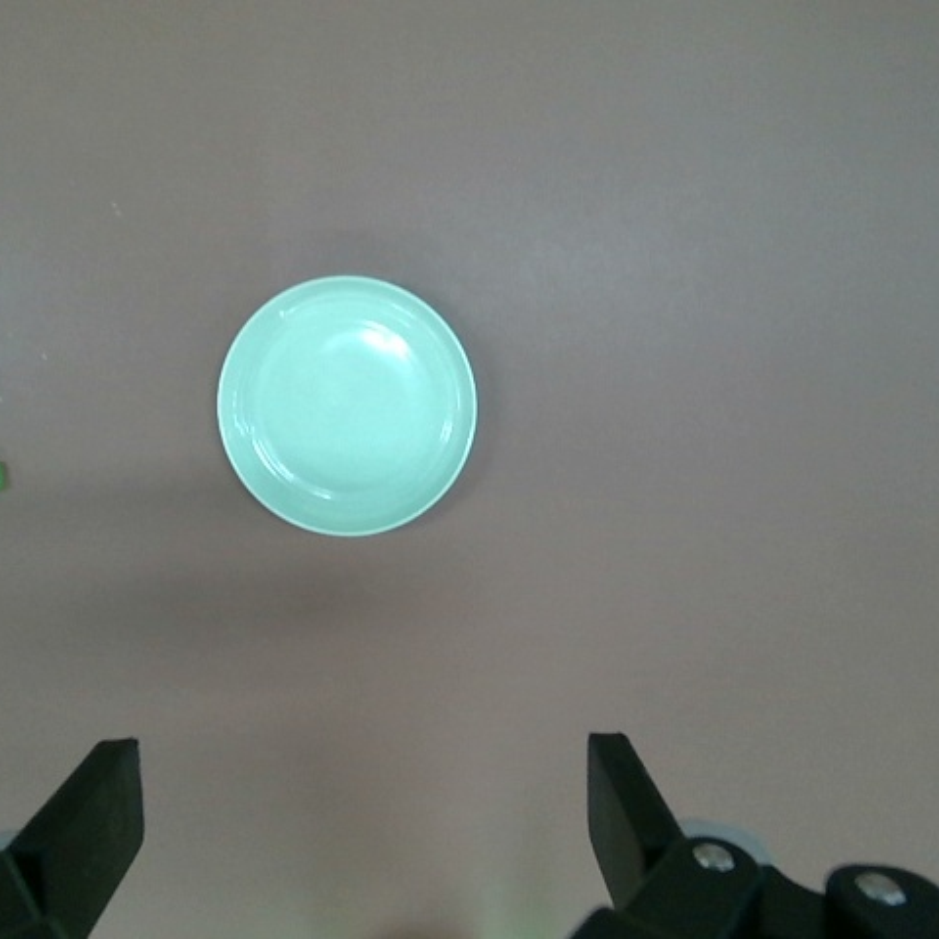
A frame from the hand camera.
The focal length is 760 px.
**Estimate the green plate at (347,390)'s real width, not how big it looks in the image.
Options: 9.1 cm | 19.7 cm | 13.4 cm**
19.7 cm

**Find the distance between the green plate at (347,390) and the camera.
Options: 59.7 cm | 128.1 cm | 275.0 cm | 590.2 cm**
59.7 cm

